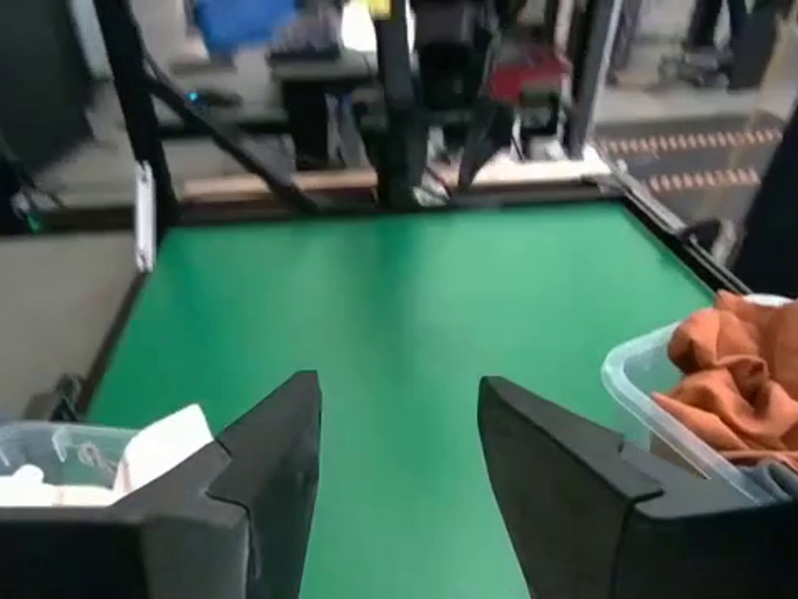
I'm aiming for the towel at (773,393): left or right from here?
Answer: right
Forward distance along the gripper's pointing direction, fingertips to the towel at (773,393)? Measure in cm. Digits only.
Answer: 17.8
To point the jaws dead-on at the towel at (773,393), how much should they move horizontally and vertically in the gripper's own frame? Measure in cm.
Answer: right: 23.8, then down: 10.4
